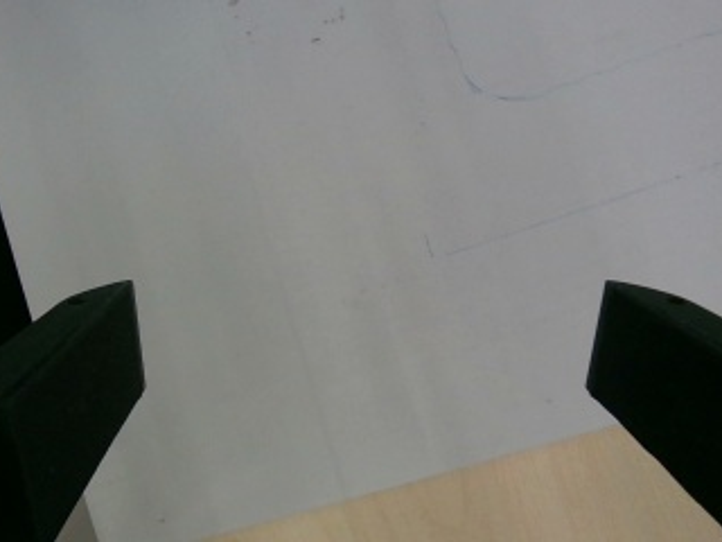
What distance is the spot at pixel (700, 260) from the camera at?
Answer: 30.9 cm
Range to the spot at pixel (215, 71)?
Answer: 30.6 cm
For this image, determine the depth of the spot at pixel (429, 41).
Answer: 31.0 cm
Can you tell how far the spot at pixel (452, 123) is from the camera?
Answer: 30.9 cm
